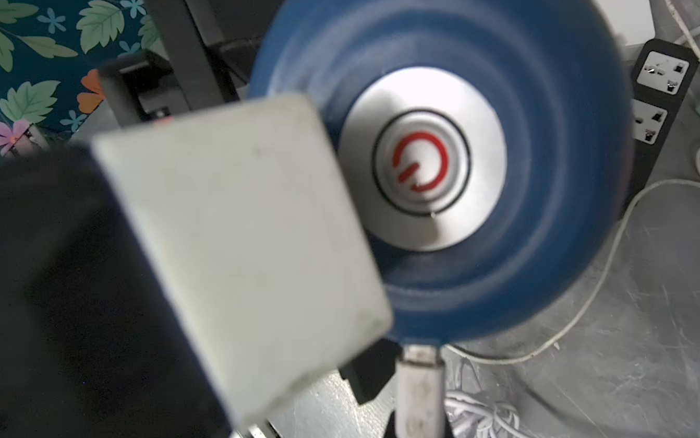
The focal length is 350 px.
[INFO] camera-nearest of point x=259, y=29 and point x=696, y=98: point x=259, y=29
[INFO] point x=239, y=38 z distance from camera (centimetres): 10.1
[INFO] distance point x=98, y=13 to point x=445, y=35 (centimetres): 68.3
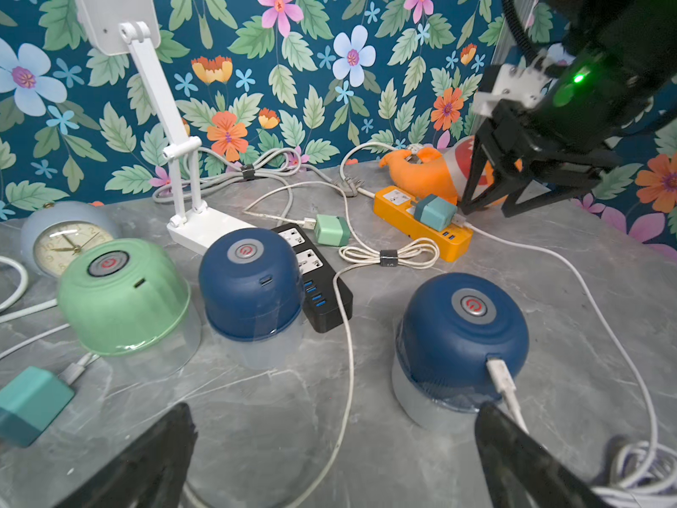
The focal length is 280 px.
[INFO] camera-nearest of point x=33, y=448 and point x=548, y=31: point x=33, y=448
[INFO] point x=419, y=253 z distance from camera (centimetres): 40.6
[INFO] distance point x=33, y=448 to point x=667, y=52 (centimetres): 52.5
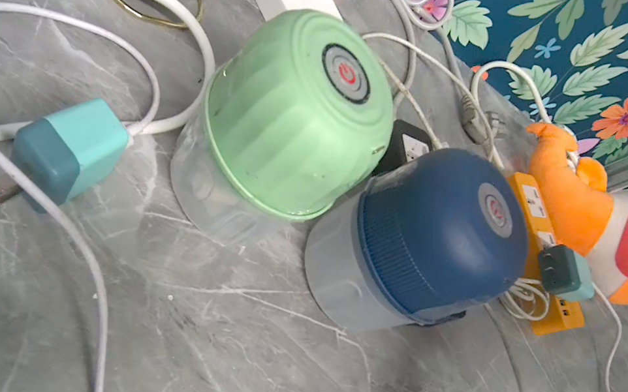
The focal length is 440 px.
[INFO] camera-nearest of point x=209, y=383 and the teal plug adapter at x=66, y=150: teal plug adapter at x=66, y=150
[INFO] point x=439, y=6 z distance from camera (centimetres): 57.7
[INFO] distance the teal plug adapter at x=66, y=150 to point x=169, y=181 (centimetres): 8.0
